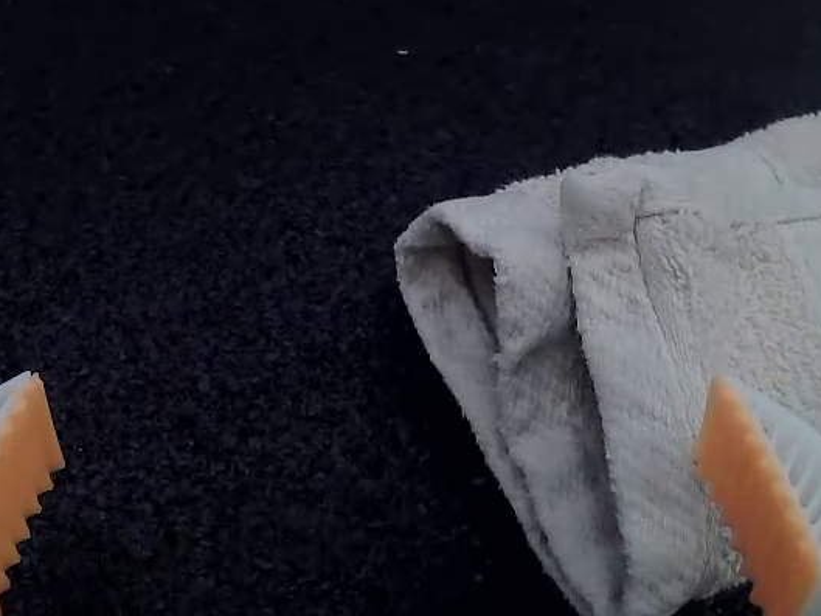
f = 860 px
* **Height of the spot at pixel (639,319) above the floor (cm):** 3
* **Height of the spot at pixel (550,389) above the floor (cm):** 2
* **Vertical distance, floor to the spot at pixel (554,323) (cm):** 3
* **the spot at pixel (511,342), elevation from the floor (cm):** 3
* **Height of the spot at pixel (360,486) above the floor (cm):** 0
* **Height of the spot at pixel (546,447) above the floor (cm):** 2
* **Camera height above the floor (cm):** 14
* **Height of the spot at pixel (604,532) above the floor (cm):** 2
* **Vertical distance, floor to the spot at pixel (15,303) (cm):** 0
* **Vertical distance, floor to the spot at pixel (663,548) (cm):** 3
